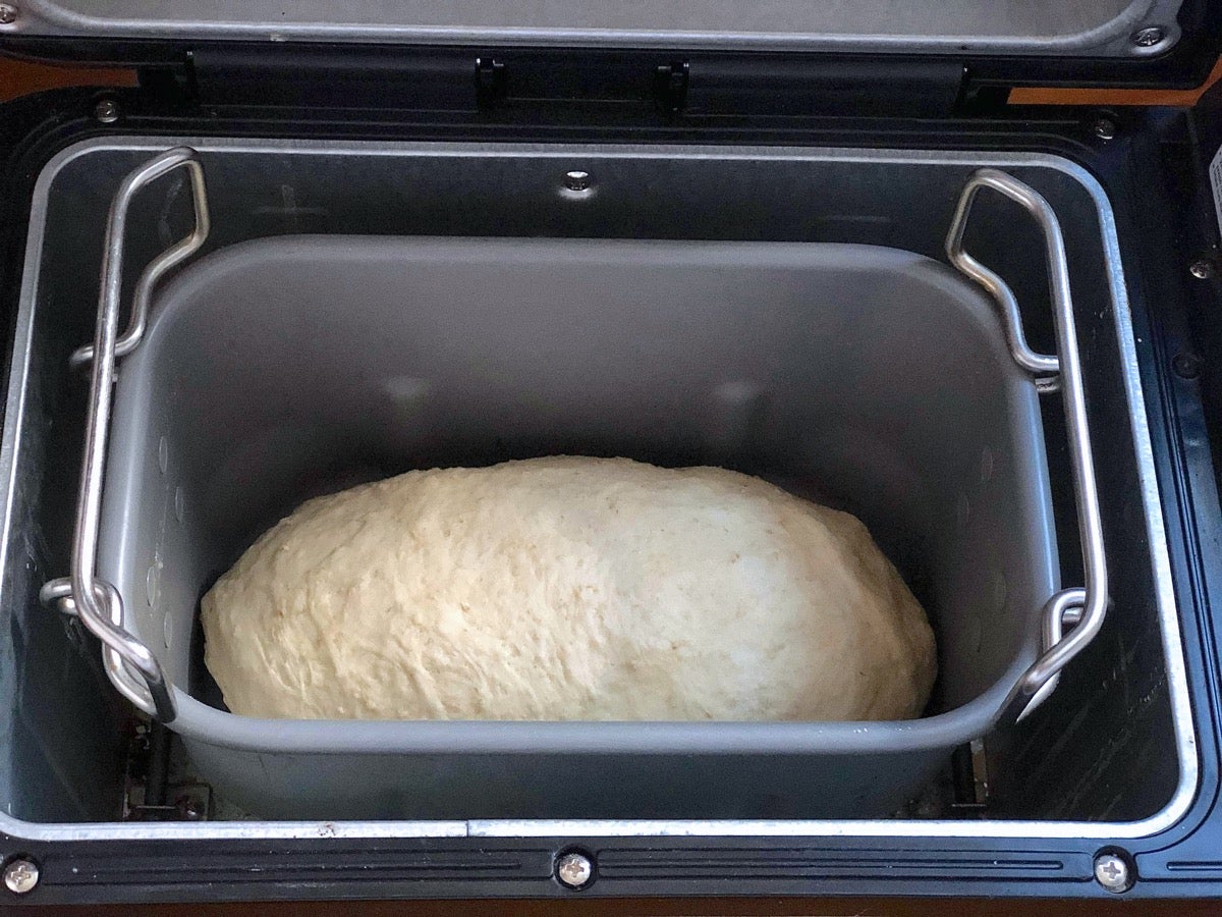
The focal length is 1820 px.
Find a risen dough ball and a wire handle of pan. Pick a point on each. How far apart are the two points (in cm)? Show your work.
Risen dough ball: pixel (569, 604), depth ≈ 45.5 cm
Wire handle of pan: pixel (103, 362), depth ≈ 41.0 cm
Offset in the image plane ≈ 11.9 cm
Depth offset = 45.5 - 41.0 = 4.5 cm
Distance = √(offset in the image plane² + depth offset²) = √(11.9² + 4.5²) = 12.7 cm
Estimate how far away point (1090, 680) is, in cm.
44.4
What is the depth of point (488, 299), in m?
0.47
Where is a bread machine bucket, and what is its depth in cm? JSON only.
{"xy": [578, 383], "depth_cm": 49.3}
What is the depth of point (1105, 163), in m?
0.46
